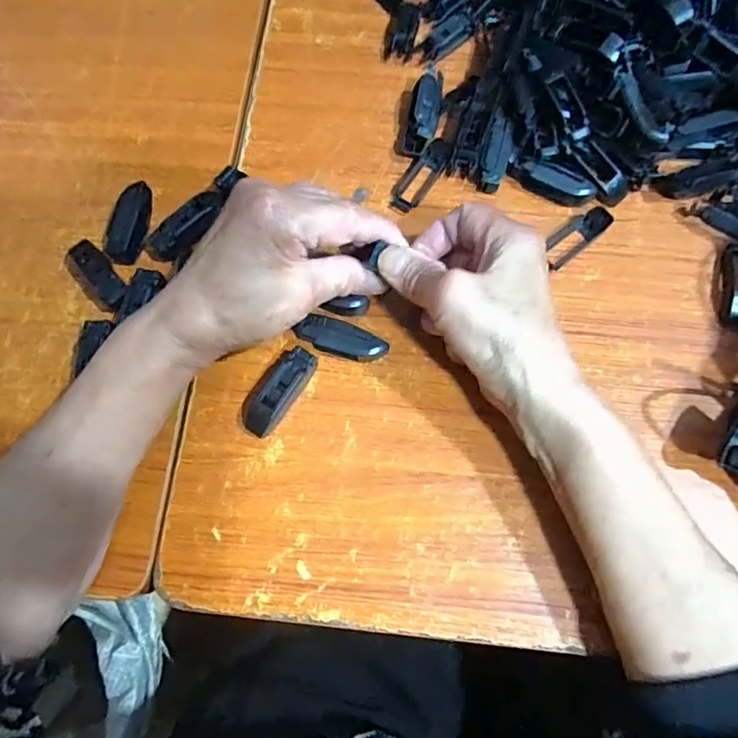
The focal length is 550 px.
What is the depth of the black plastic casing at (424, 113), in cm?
37.0
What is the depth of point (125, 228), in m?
0.350
